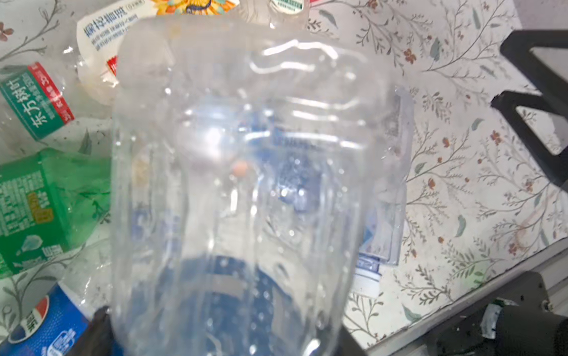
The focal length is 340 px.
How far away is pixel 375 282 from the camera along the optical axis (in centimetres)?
36.1

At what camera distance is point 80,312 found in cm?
17.6

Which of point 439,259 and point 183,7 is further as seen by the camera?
point 439,259

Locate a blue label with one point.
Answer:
(221, 328)

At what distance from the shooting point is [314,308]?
0.081m

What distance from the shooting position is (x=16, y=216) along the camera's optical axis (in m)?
0.157

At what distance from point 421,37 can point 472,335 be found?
0.317m

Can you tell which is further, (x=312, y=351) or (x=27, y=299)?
(x=27, y=299)

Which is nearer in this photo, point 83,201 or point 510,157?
point 83,201

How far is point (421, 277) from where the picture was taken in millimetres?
400

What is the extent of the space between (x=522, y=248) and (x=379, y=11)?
0.328 metres

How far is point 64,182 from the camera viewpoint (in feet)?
0.568

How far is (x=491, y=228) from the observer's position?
1.554 ft

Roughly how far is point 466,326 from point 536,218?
0.204 meters

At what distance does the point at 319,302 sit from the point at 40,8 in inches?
10.87

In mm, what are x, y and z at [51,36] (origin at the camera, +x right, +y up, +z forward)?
(-176, 100, 221)

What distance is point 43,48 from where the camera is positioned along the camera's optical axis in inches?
8.57

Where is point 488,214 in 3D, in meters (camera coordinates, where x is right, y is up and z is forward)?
(0.239, -0.037, 0.474)
